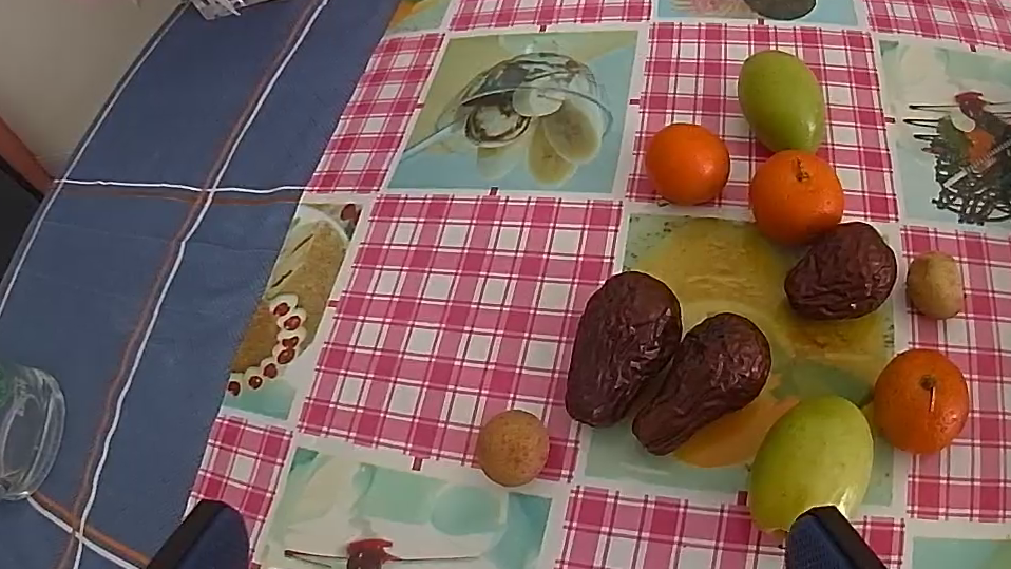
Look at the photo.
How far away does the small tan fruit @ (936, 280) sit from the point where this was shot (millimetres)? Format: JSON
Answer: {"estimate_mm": 204}
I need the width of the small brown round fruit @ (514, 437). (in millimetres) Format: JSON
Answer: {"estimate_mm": 25}
